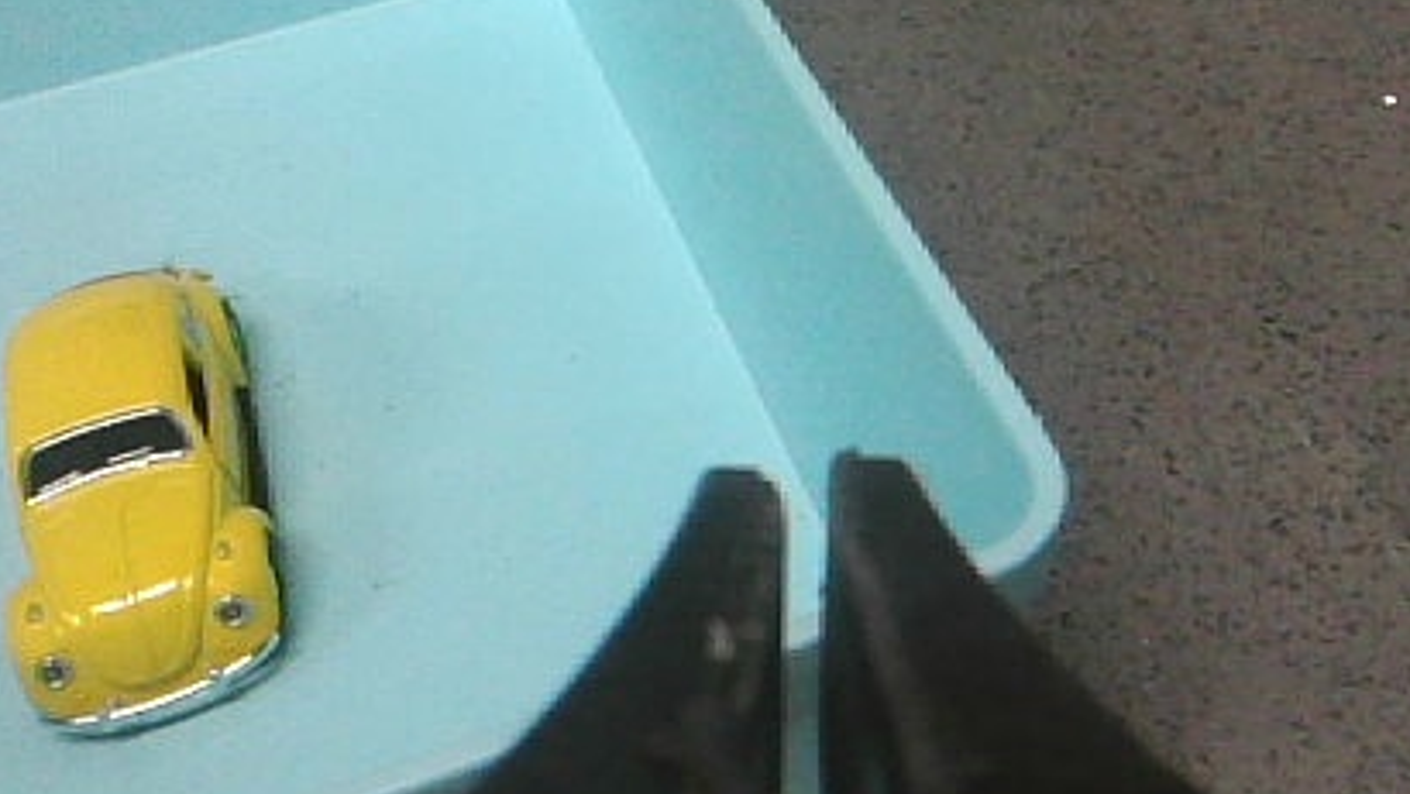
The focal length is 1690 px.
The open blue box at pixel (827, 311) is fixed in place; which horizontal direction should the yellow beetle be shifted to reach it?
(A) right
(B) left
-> A
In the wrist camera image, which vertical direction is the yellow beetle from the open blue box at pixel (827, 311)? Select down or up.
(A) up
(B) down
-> B
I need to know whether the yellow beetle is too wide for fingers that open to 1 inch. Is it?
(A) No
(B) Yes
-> B
